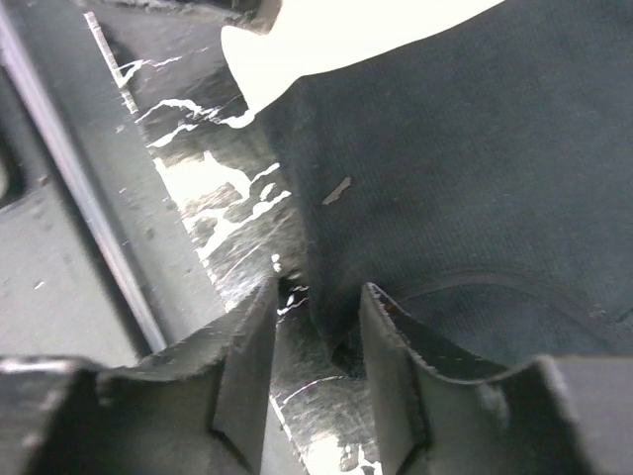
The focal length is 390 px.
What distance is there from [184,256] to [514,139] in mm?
138

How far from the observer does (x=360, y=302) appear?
14.7 centimetres

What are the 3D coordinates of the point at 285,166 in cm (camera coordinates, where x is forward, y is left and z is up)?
(15.2, 1.4, 2.9)

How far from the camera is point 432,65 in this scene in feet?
0.48

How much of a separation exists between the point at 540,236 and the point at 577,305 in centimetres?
3.1

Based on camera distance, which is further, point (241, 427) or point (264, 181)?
point (264, 181)

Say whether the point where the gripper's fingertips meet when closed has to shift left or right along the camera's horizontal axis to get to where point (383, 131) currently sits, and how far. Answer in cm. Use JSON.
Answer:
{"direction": "right", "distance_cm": 2.6}

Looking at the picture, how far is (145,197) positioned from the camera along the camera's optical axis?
16.0 cm

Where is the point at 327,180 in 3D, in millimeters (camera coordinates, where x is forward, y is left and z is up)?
(152, -3, 24)

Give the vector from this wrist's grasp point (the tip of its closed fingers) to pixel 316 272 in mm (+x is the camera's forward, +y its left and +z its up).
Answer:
(5, 0, 7)

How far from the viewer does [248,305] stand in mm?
117

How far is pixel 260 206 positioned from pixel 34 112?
10.2 centimetres

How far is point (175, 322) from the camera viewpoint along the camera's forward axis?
0.17 m

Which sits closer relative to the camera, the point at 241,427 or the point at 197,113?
the point at 241,427

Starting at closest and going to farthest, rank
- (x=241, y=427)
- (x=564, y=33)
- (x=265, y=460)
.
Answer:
1. (x=241, y=427)
2. (x=564, y=33)
3. (x=265, y=460)

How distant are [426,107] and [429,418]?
4.81 inches

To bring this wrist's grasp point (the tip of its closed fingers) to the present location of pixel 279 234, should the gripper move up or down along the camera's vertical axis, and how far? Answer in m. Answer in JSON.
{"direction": "up", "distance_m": 0.022}

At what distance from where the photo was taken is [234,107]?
0.15m

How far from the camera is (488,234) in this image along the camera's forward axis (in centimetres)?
14.9

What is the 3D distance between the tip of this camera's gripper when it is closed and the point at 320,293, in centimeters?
0.6

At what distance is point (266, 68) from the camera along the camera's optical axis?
0.15m

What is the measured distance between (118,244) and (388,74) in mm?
131

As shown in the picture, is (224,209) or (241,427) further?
(224,209)

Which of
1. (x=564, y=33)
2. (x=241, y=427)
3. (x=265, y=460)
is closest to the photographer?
(x=241, y=427)

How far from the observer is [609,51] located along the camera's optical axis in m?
0.14

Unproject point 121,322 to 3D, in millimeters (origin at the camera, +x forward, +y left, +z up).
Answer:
(161, 84, -34)

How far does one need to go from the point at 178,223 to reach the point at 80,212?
0.04 meters
